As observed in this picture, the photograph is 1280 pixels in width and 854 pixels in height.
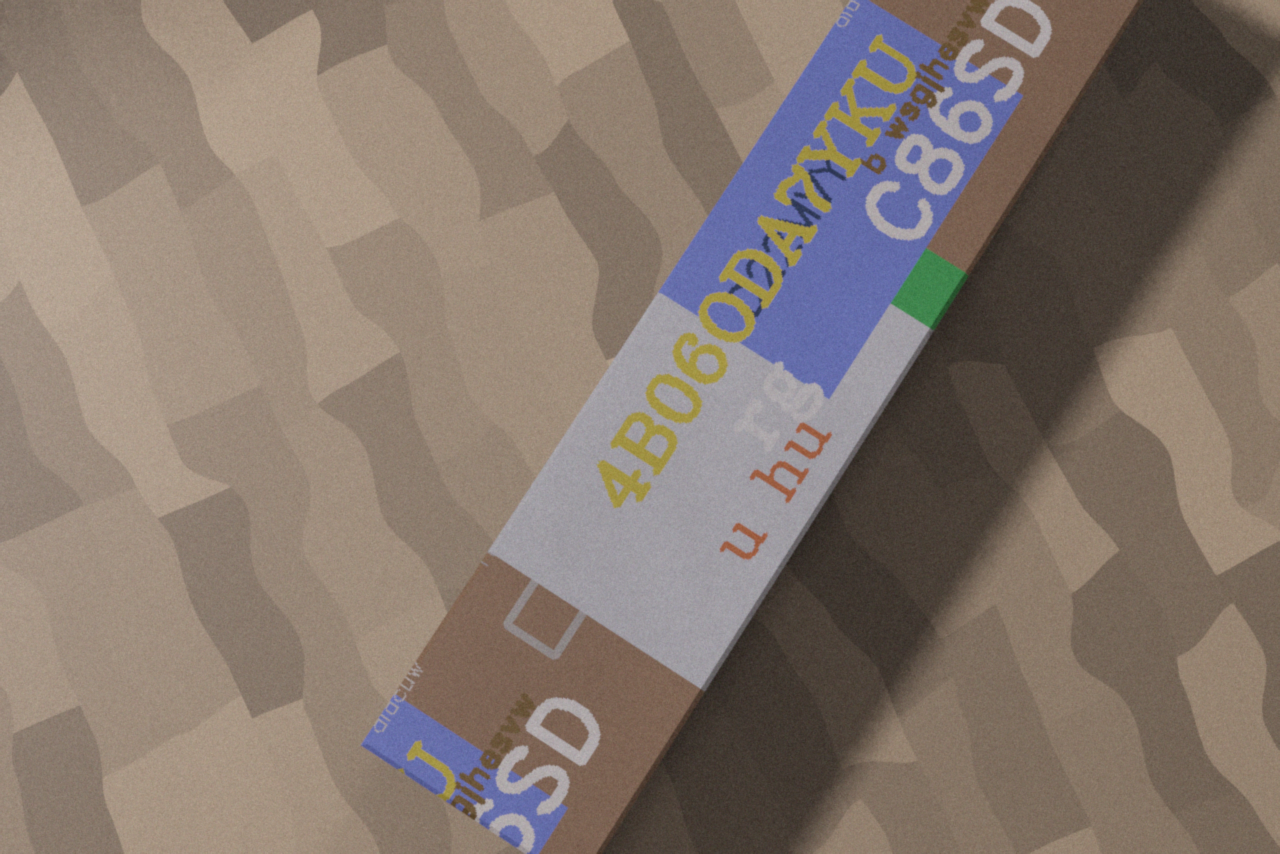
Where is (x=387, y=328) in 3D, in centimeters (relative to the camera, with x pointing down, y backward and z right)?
(-1.8, -37.2, -4.6)

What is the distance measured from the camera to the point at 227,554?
1.200 feet

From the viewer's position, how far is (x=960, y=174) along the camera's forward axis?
12.90 inches

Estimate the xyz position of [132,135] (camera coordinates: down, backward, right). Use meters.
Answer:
(-0.054, -0.377, -0.095)

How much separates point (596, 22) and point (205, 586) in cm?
12.7

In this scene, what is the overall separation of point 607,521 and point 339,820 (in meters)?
0.08

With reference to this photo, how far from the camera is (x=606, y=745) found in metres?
0.31

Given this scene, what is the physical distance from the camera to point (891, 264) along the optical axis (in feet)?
1.07

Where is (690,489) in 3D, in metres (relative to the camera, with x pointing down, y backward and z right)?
(0.010, -0.320, 0.008)

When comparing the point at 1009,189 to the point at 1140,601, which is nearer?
the point at 1009,189

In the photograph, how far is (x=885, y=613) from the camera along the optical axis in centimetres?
36.5

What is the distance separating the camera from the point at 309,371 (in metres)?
0.37

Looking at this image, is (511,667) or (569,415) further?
(569,415)

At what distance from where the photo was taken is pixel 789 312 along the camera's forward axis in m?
0.32

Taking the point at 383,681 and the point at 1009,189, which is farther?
the point at 383,681

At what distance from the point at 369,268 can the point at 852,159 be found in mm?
97

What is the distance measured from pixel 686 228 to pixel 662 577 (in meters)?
0.08

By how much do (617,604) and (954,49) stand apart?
0.347 feet

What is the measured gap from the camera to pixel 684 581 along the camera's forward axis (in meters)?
0.32

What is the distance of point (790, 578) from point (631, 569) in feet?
0.18

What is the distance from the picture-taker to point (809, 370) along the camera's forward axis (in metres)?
0.32
